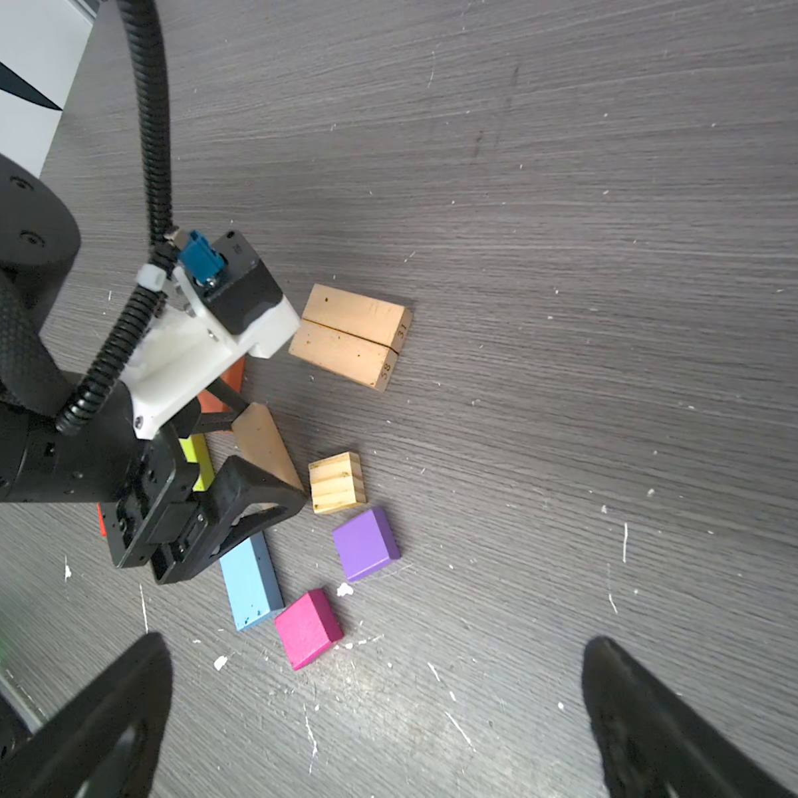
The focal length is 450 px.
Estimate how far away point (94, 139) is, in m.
0.547
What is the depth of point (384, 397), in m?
0.282
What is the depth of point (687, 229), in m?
0.224
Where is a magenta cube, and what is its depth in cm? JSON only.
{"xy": [309, 630], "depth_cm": 25.4}
